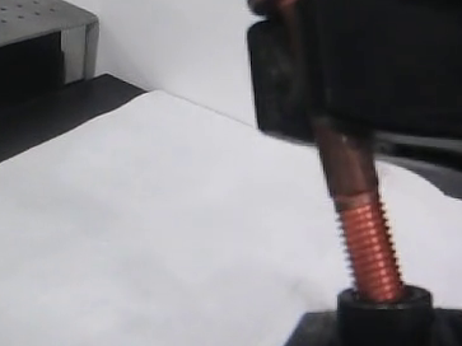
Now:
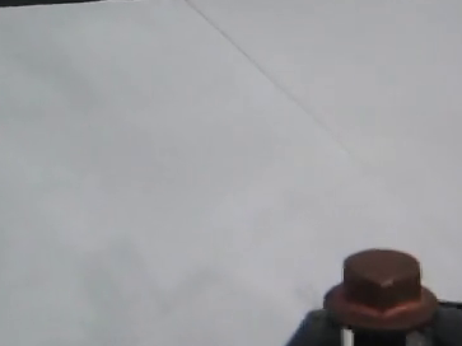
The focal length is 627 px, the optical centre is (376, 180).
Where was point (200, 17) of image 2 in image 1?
[181, 101]
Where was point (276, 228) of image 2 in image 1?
[304, 270]
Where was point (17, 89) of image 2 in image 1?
[30, 230]
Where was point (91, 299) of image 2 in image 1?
out of view
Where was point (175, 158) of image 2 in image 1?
[190, 240]
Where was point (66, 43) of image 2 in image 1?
[64, 173]
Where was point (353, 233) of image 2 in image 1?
hidden
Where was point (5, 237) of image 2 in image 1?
out of view
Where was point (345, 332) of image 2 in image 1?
on the gripper
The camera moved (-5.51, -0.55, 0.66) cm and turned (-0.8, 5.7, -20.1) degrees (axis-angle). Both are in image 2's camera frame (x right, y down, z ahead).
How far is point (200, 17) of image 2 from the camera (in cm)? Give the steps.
In image 1: (181, 101)
Lens distortion: small
With the camera's turn undone = (181, 101) rotated by (0.8, -5.7, 20.1) degrees = (154, 14)
Shift in x = 154 - 200 = -46 px
Pixels from centre = 154 - 376 = -222 px
Depth = (focal length * move right - pixels from centre * move ahead) / shift = (627 * (-5.51) - (-222) * 0.66) / (-46) = (-3454.77 - (-146.52)) / (-46) = -3308.25 / (-46) = 71.9 cm
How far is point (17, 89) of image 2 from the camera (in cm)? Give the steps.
In image 1: (30, 230)
Lens distortion: too large to triangulate
Depth by eye ~ 47.7 cm
